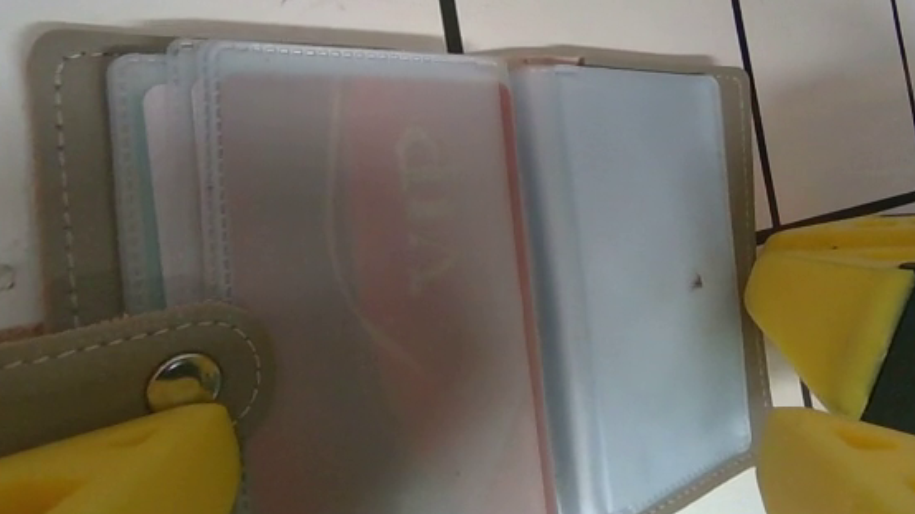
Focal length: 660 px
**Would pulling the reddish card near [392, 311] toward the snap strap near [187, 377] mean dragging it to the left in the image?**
yes

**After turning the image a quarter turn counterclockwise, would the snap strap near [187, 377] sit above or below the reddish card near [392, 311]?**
below

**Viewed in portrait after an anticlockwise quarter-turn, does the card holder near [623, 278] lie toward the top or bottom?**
top

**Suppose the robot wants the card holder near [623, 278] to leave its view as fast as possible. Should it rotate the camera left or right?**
left

